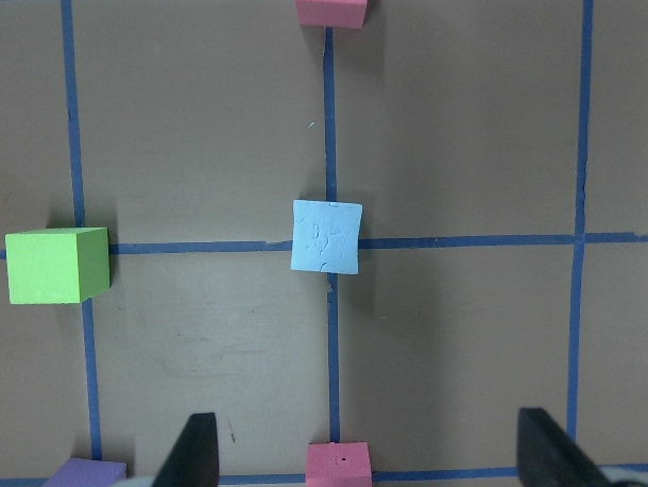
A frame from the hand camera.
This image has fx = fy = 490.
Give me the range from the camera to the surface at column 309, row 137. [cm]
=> Looks like 47cm.
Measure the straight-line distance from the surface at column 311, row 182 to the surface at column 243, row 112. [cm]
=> Roughly 9cm.
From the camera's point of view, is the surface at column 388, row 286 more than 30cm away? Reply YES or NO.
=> YES
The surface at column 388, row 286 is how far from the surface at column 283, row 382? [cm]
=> About 14cm apart.
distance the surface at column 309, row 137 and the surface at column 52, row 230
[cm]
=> Roughly 25cm in a straight line.
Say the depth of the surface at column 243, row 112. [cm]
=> 46cm, roughly.
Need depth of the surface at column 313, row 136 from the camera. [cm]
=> It's about 47cm away.
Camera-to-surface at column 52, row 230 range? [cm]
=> 45cm.
